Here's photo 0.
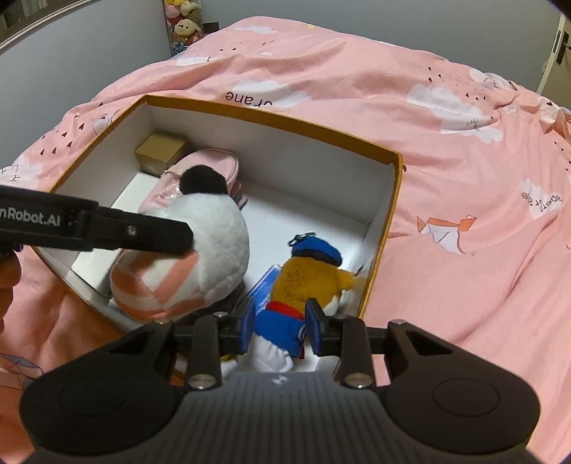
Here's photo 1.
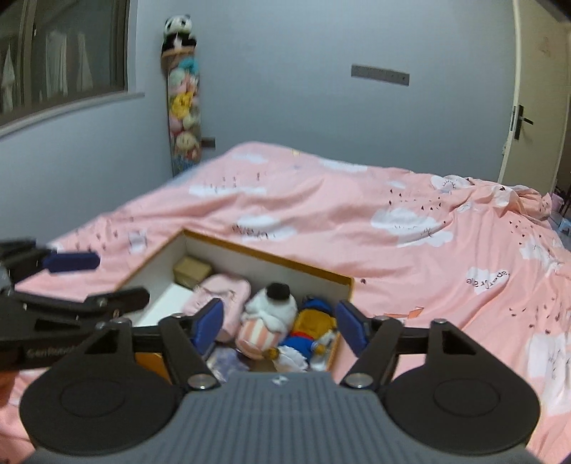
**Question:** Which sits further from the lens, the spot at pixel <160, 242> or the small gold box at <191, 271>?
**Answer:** spot at pixel <160, 242>

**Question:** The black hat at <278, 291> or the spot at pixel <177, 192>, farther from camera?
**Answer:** spot at pixel <177, 192>

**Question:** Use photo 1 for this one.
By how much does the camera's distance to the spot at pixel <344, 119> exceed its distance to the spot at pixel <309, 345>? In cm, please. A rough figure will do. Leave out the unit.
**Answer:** 142

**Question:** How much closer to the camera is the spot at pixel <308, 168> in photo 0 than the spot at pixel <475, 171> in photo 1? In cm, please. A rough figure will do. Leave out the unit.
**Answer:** 132

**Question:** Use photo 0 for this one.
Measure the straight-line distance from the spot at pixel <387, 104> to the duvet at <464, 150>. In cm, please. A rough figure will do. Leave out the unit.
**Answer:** 16

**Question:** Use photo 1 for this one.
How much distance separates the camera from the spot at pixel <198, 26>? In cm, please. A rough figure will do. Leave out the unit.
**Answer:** 156

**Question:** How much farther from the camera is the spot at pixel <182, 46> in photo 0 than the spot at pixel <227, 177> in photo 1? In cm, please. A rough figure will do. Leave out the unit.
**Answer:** 56

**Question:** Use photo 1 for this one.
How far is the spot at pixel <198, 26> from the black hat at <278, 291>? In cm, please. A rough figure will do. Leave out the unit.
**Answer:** 226

